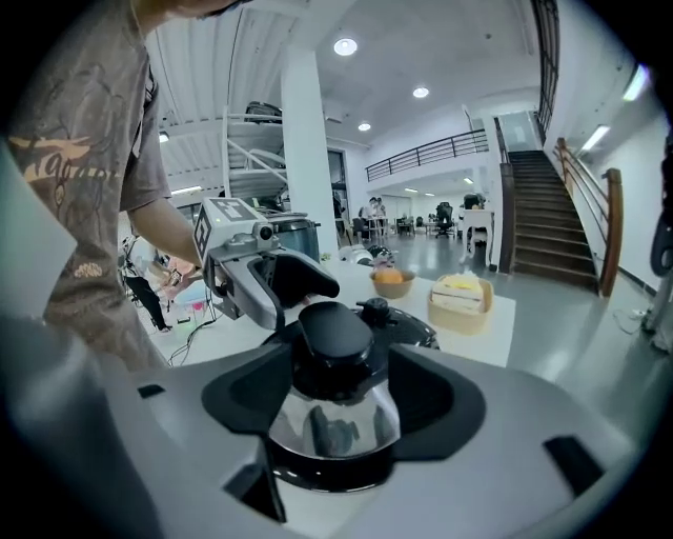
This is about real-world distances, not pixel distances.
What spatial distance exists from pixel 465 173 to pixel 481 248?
12.755 ft

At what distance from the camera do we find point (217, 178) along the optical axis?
11.919 ft

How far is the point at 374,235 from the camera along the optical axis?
549.5 centimetres

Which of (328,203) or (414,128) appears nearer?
(328,203)

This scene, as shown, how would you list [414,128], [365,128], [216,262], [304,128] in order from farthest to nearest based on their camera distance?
[365,128]
[414,128]
[304,128]
[216,262]

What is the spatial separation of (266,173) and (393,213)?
6.884m

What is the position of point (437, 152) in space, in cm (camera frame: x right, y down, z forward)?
(380.5, -425.5, 456.9)

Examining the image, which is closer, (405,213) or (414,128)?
(414,128)

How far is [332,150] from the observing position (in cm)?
616.8

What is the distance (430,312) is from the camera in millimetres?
260

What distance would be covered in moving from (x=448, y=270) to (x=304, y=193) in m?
2.033

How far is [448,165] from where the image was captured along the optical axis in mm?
4421

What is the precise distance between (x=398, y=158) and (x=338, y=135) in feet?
9.102

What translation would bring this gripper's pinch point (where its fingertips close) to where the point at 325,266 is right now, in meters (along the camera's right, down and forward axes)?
(-0.043, -0.048, 0.615)

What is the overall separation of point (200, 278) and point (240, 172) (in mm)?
1272

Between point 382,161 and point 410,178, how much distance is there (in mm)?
1725

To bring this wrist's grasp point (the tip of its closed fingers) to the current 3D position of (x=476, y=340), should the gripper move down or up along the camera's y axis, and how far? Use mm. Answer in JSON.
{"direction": "down", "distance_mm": 69}

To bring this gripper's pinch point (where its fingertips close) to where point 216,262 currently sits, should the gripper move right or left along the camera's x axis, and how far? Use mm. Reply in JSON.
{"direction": "left", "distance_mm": 123}

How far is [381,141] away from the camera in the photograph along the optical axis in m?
6.168

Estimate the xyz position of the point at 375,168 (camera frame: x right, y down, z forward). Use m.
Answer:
(1.930, -4.713, 6.898)

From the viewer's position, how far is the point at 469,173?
13.696 ft

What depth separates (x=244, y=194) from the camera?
5.051 ft

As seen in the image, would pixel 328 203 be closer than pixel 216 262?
No

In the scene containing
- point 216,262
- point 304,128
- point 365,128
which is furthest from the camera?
point 365,128

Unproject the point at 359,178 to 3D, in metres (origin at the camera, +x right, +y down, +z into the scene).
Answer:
(1.104, -4.224, 7.057)

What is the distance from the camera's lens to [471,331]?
20.4cm

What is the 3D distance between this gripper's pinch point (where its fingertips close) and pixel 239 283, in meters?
0.096
